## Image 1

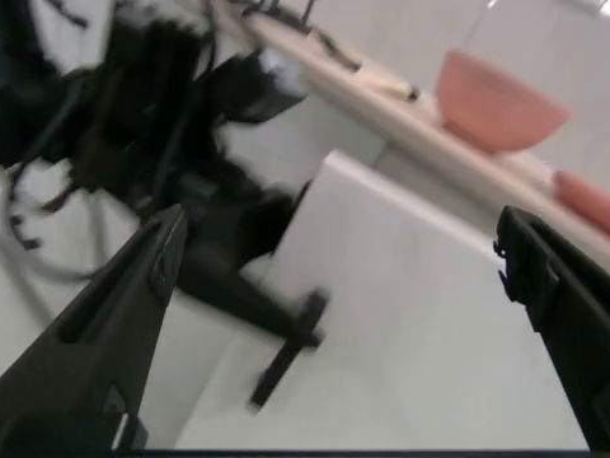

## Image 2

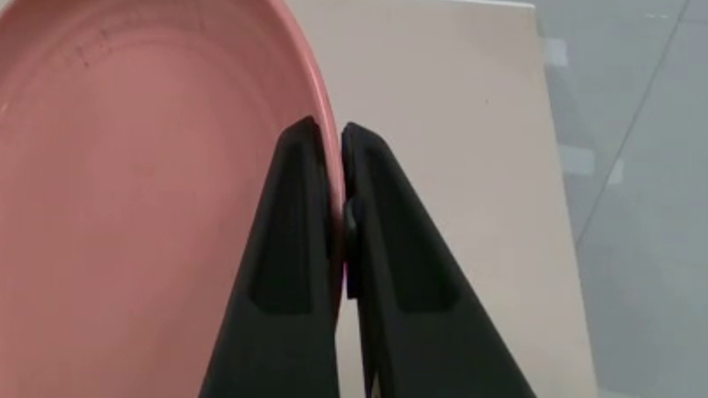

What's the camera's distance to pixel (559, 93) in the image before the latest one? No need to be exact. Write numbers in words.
Seventy-eight centimetres

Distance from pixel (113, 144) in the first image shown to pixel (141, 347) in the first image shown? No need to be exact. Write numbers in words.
Eighteen centimetres

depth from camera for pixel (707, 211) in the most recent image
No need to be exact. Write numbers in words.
Eighty-nine centimetres

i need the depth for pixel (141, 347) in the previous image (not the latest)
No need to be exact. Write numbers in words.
Nine centimetres

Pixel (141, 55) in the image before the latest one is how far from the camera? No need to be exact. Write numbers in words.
Twenty-two centimetres

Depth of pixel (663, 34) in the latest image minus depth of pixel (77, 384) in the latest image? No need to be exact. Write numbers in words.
Fifty-six centimetres

